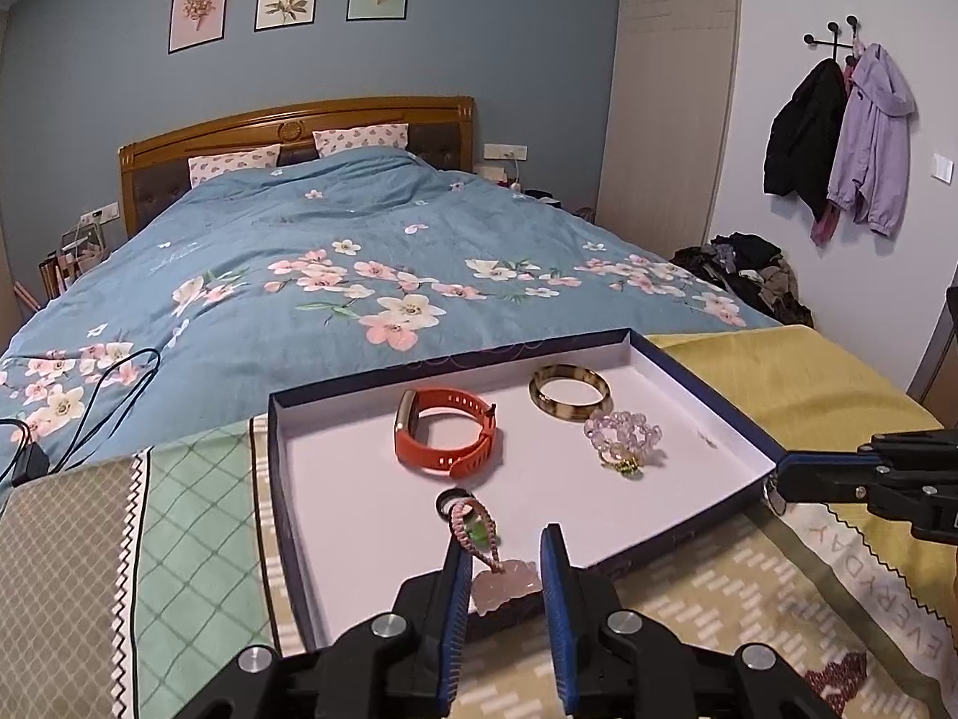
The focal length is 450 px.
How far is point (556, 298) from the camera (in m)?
0.723
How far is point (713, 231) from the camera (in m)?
1.814
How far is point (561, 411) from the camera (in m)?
0.315
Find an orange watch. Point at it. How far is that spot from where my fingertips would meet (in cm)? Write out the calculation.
Where the fingertips would meet: pixel (503, 542), depth ≈ 13.1 cm
Orange watch: pixel (464, 461), depth ≈ 25.2 cm
Forward = object depth - fingertip depth = 25.2 - 13.1 = 12.1 cm
Right of the fingertips ≈ -2.2 cm
Down from the fingertips ≈ -1.5 cm
Total distance = √(forward² + right² + down²) = √(12.1² + (-2.2)² + (-1.5)²) = 12.4 cm
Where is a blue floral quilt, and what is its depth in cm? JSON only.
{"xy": [348, 262], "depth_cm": 74.2}
